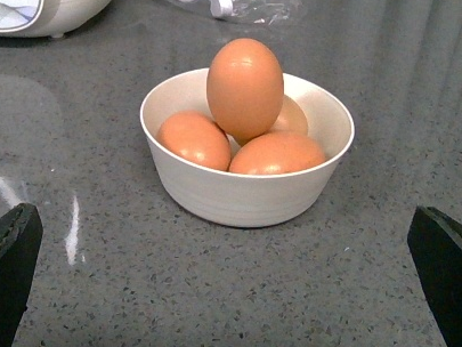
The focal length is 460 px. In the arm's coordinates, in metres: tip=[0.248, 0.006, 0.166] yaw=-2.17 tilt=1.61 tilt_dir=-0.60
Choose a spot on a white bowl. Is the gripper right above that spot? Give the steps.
White bowl: at (215, 194)
Going straight down, the gripper lands: below the picture
Offset right in the picture ≈ 0.007 m
Offset up in the picture ≈ 0.102 m
Picture right, in the arm's axes = (cos(yaw), sin(yaw)) = (cos(-2.17), sin(-2.17)) = (-0.564, -0.826)
Picture up, in the arm's axes = (-sin(yaw), cos(yaw)) = (0.826, -0.564)
Move = offset right × picture right + offset up × picture up = 0.007 × (-0.564, -0.826) + 0.102 × (0.826, -0.564) = (0.080, -0.063) m
New position = tip + move = (0.248, 0.006) + (0.080, -0.063) = (0.328, -0.057) m
Distance to move = √(0.080² + (-0.063)²) = 0.102 m
Lined up (within 0.02 m)? 0.102 ≥ 0.02, so no
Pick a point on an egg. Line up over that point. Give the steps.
Egg: at (244, 88)
Going straight down, the gripper lands: below the picture
Offset right in the picture ≈ 0.024 m
Offset up in the picture ≈ 0.135 m
Picture right, in the arm's axes = (cos(yaw), sin(yaw)) = (cos(-2.17), sin(-2.17)) = (-0.564, -0.826)
Picture up, in the arm's axes = (-sin(yaw), cos(yaw)) = (0.826, -0.564)
Move = offset right × picture right + offset up × picture up = 0.024 × (-0.564, -0.826) + 0.135 × (0.826, -0.564) = (0.098, -0.096) m
New position = tip + move = (0.248, 0.006) + (0.098, -0.096) = (0.346, -0.090) m
Distance to move = √(0.098² + (-0.096)²) = 0.137 m
Lined up to begin with (within 0.02 m)? 0.137 ≥ 0.02, so no
